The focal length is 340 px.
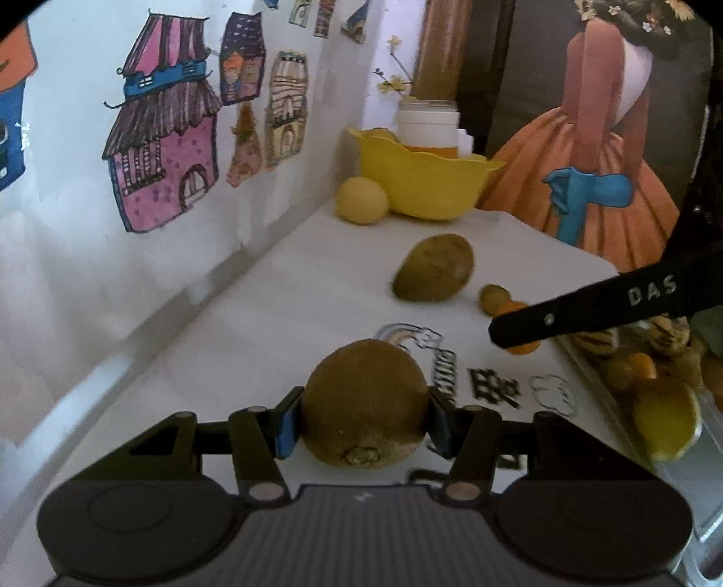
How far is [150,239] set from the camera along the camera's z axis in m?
0.142

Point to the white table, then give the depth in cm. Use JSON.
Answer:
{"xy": [280, 288], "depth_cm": 25.4}

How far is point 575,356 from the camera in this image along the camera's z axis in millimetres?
229

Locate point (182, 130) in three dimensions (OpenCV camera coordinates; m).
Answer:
(-0.095, -0.096, 0.138)

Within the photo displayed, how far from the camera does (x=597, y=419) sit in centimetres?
18.8

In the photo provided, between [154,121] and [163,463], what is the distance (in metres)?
0.148

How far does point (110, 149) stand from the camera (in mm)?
99

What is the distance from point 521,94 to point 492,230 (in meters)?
0.427

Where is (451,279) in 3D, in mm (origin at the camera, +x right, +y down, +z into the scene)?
(68, -26, 253)

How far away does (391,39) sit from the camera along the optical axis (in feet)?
1.337

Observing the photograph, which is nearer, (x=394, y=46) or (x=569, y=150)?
(x=394, y=46)

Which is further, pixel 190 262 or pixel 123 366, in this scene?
pixel 190 262

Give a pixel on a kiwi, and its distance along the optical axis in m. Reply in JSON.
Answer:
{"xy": [365, 407], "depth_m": 0.112}

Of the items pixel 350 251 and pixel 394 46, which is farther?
pixel 394 46

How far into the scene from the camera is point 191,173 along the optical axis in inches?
6.19

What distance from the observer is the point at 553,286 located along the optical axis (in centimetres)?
35.1

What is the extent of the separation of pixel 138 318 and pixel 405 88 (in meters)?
0.465

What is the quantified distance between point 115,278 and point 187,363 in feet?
0.230

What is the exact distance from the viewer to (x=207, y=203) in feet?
0.585
